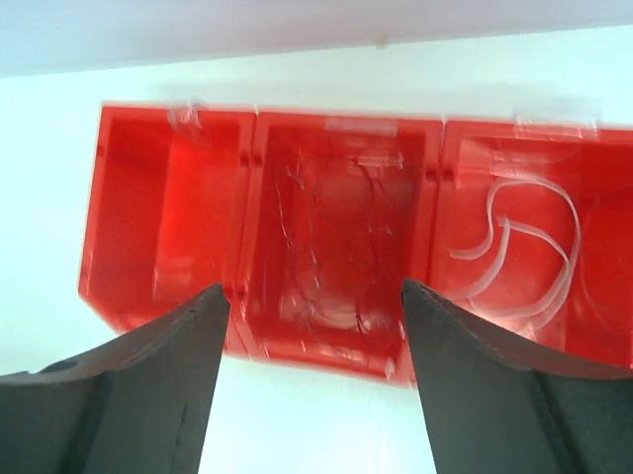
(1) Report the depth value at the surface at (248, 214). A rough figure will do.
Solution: Roughly 25cm
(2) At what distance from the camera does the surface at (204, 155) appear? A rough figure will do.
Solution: Roughly 34cm
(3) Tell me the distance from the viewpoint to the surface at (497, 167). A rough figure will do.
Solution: Roughly 29cm
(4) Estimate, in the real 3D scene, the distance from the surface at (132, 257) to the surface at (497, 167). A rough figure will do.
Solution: Roughly 30cm
